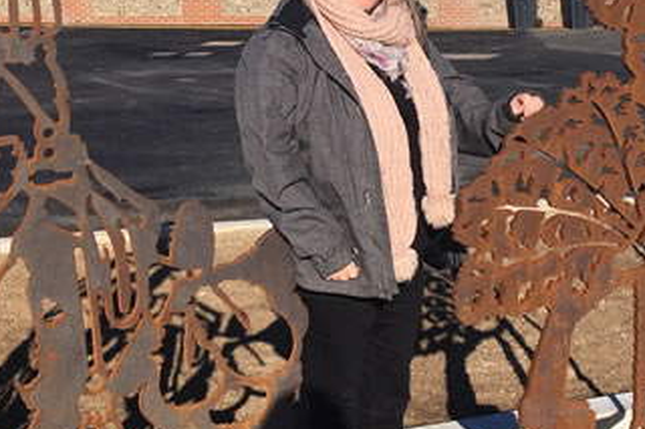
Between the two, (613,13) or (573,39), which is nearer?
(613,13)

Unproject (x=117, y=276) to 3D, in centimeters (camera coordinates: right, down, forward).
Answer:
(-54, 17, 360)

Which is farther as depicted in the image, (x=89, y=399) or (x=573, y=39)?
(x=573, y=39)

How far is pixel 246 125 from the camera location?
11.1ft

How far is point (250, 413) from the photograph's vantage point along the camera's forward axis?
5232 millimetres

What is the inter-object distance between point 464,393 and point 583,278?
1.65 meters

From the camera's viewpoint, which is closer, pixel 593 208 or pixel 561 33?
pixel 593 208

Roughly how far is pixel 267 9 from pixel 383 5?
2214cm

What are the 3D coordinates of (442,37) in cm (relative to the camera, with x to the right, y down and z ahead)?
(212, -314, 2338)

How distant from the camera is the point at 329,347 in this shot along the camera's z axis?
11.8ft

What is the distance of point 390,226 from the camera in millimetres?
3471

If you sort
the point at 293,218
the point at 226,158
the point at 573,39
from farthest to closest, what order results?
the point at 573,39
the point at 226,158
the point at 293,218

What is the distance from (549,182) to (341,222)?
0.66 metres

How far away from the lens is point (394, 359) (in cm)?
366

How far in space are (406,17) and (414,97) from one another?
219mm

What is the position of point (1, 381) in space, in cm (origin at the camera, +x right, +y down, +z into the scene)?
(-131, 68, 557)

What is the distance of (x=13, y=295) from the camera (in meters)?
6.66

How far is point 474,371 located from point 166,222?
3.35 metres

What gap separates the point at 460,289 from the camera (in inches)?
146

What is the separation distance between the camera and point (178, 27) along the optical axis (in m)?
25.6

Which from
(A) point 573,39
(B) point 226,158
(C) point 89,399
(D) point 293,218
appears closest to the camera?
(D) point 293,218

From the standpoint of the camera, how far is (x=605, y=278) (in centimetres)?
388

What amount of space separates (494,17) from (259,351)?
1946 cm
